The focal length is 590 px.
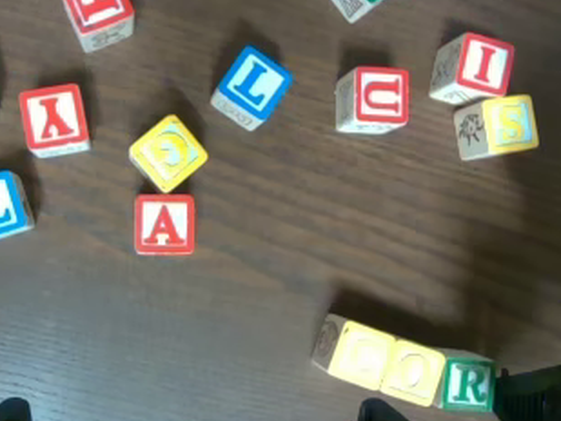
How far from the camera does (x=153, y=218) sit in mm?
295

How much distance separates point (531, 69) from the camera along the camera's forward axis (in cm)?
38.9

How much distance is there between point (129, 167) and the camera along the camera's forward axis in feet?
1.06

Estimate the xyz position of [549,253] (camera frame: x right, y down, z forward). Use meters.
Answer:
(0.161, 0.026, 0.387)

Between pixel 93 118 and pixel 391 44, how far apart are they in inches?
7.12

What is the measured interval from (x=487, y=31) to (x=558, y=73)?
5.2cm

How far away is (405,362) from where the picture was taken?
12.89 inches

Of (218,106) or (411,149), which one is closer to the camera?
(218,106)

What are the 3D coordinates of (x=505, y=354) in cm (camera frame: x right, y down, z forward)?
(13.3, 8.7, 37.6)

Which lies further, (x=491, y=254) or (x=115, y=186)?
(x=491, y=254)

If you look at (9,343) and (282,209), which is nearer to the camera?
(9,343)

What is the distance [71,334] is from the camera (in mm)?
311

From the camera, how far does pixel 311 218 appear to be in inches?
13.72

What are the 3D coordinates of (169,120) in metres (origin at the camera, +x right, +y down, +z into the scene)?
(-0.057, -0.046, 0.299)

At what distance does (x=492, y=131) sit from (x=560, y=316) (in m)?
0.13

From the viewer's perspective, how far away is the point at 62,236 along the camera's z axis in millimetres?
311

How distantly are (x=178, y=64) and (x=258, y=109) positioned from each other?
0.06 m

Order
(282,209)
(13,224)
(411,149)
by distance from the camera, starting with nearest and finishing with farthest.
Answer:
(13,224) → (282,209) → (411,149)

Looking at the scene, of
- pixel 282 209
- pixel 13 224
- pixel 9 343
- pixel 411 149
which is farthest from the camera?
pixel 411 149

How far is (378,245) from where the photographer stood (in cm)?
35.8

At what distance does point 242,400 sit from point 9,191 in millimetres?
172

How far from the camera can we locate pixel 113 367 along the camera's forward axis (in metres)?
0.32

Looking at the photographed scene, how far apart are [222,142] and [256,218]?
4.8cm
